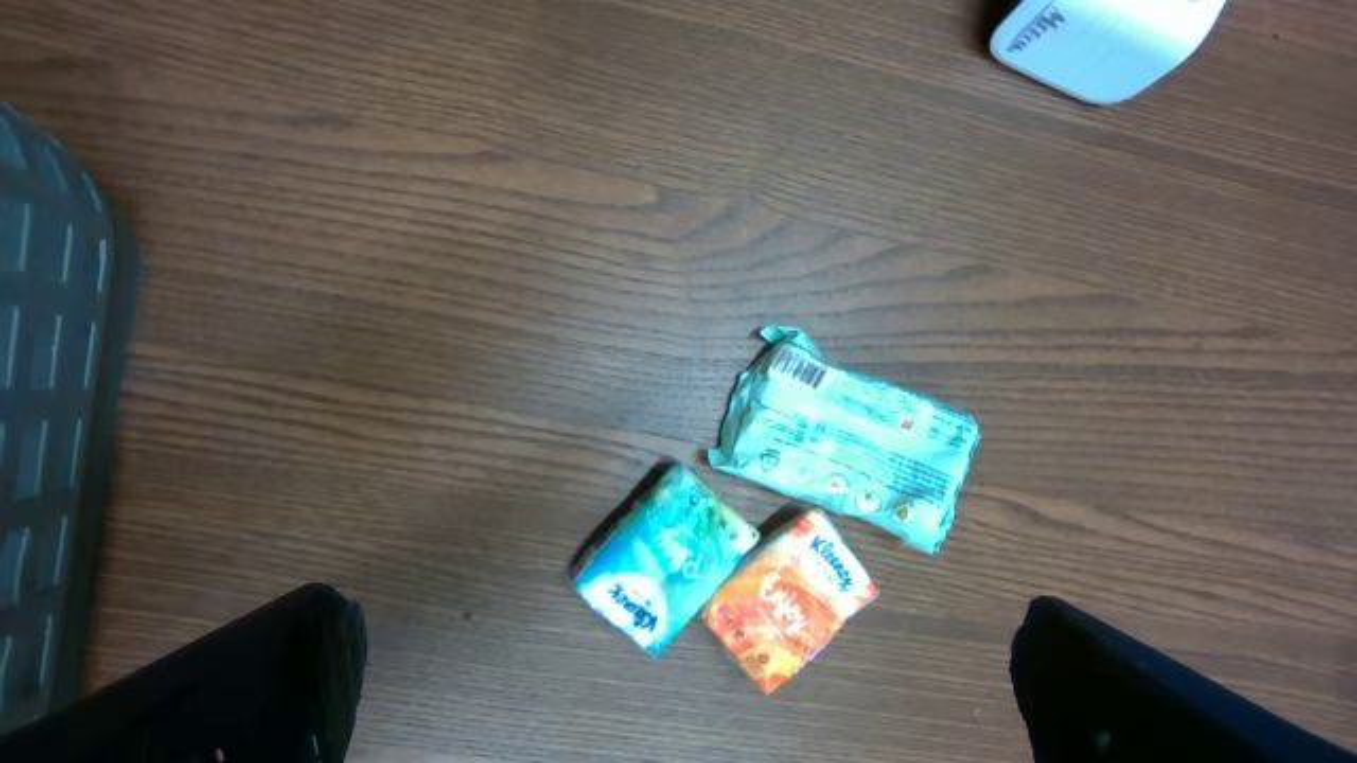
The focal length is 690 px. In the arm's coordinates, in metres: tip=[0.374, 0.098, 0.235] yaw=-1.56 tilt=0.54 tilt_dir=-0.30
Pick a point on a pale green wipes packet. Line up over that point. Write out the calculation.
Pale green wipes packet: at (836, 437)
Spot straight below the gripper: (587, 479)
Error right in the picture ≈ 0.116 m
Error up in the picture ≈ 0.021 m
Picture right, in the arm's axes = (cos(yaw), sin(yaw)) = (cos(-1.56), sin(-1.56)) = (0.011, -1.000)
Picture up, in the arm's axes = (-sin(yaw), cos(yaw)) = (1.000, 0.011)
Move = error right · picture right + error up · picture up = 0.116 · (0.011, -1.000) + 0.021 · (1.000, 0.011) = (0.022, -0.116) m
Target = tip + move = (0.374, 0.098) + (0.022, -0.116) = (0.396, -0.018) m
Distance to move = √(0.022² + (-0.116)²) = 0.118 m
Already lined up (within 0.02 m)? 0.118 ≥ 0.02, so no
